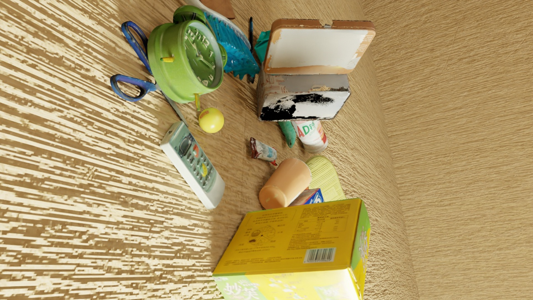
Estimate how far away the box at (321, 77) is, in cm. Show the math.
Edge pixels: (268, 38), (373, 38)
Physical span across the line of sight ≈ 20.0 cm
Span in the image = 373 - 268 = 105 px
Focal length ≈ 380 px
Distance = focal length · physical span / span in the image = 380 · 20.0 / 105 = 72.4 cm
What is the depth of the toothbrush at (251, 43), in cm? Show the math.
Edge pixels: (252, 16), (251, 83)
Physical span across the line of sight ≈ 14.7 cm
Span in the image = √((252 - 251)² + (83 - 16)²) = 67 px
Distance = focal length · physical span / span in the image = 380 · 14.7 / 67 = 83.4 cm
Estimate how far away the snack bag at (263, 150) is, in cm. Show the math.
Edge pixels: (250, 137), (276, 166)
Physical span across the line of sight ≈ 7.8 cm
Span in the image = √((276 - 250)² + (166 - 137)²) = 39 px
Distance = focal length · physical span / span in the image = 380 · 7.8 / 39 = 76.0 cm
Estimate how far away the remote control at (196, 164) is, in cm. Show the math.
Edge pixels: (168, 129), (218, 204)
Physical span across the line of sight ≈ 13.2 cm
Span in the image = √((218 - 168)² + (204 - 129)²) = 90 px
Distance = focal length · physical span / span in the image = 380 · 13.2 / 90 = 55.7 cm
